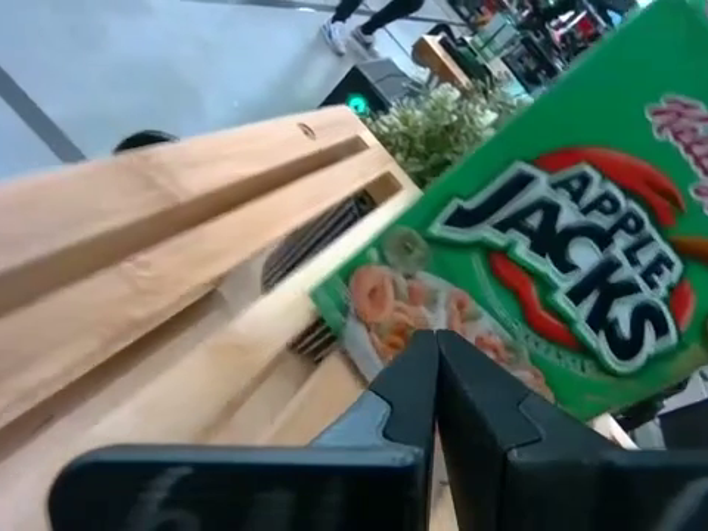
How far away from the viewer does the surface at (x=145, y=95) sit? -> About 1.745 m.
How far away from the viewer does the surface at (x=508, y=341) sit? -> About 0.124 m.
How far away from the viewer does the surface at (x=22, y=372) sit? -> About 0.092 m.
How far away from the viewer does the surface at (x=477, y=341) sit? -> About 0.129 m.
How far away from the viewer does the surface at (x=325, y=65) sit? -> About 2.953 m.
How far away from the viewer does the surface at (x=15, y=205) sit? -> About 0.108 m.
